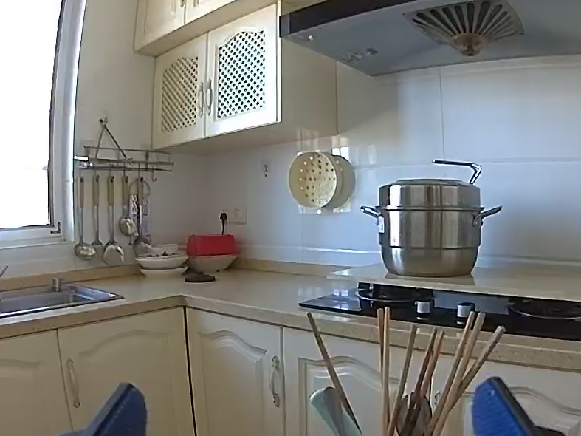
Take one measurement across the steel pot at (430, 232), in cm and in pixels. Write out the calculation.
Actual size ≈ 28.8 cm
Opposite edges: (381, 252), (480, 202)
Apparent size = √((480 − 381)² + (252 − 202)²) = 111 px
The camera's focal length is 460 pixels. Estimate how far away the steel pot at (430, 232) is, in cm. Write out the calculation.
Distance = focal length × actual size ÷ apparent size = 460 × 28.8 ÷ 111 = 119.4 cm
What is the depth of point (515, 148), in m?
1.266
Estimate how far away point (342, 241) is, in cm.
170.9
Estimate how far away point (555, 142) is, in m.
1.182
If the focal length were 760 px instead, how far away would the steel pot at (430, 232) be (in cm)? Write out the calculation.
Distance = focal length × actual size ÷ apparent size = 760 × 28.8 ÷ 111 = 197.2 cm
